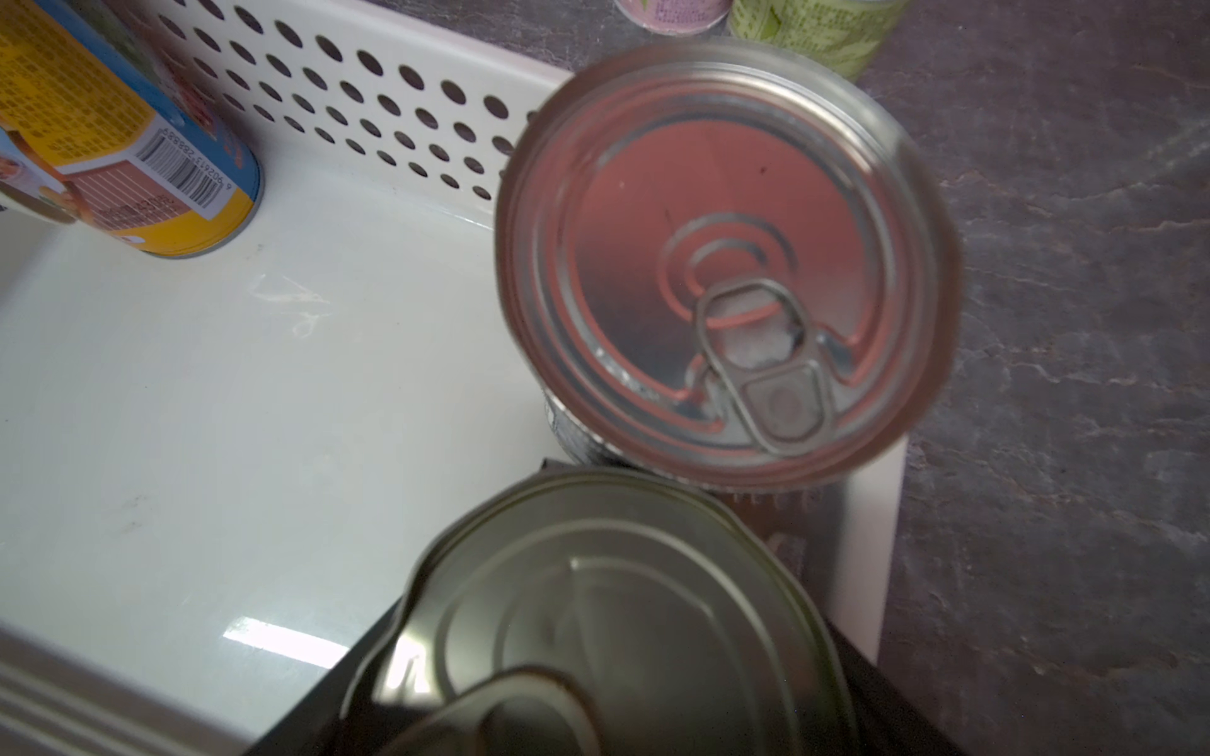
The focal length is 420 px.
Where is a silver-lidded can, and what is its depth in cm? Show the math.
Location: (728, 263)
Endpoints: (497, 264), (960, 264)
Size in pixels = 960 - 497 = 463 px
True size ≈ 8.7 cm
Distance = focal length × true size / size in pixels = 420 × 8.7 / 463 = 7.9 cm
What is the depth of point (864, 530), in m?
0.096
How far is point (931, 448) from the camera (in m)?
0.186
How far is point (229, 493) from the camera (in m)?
0.167
